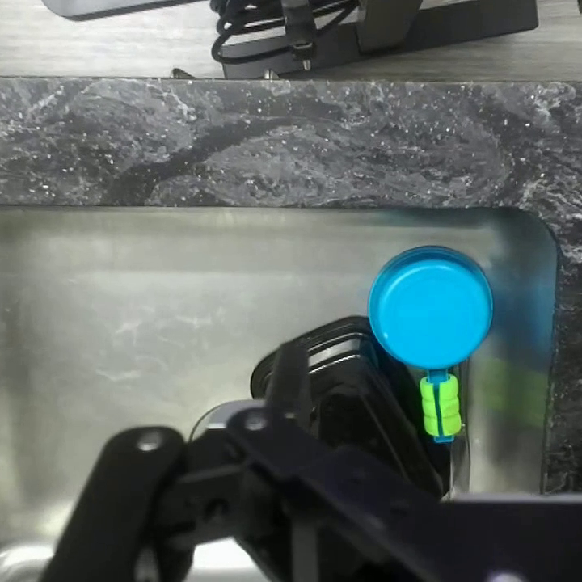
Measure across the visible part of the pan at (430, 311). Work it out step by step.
True size ≈ 9.7 cm
Edge pixels: (370, 325), (471, 353)
Size in pixels = √((471 − 370)² + (353 − 325)²) = 105 px
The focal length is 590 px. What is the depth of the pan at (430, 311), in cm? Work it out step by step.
Depth = focal length × true size / size in pixels = 590 × 9.7 / 105 = 54.5 cm
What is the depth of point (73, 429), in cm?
61.0
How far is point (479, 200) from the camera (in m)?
0.416
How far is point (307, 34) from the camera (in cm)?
43.8
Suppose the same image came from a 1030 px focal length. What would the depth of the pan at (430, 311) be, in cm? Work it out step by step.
Depth = focal length × true size / size in pixels = 1030 × 9.7 / 105 = 95.2 cm
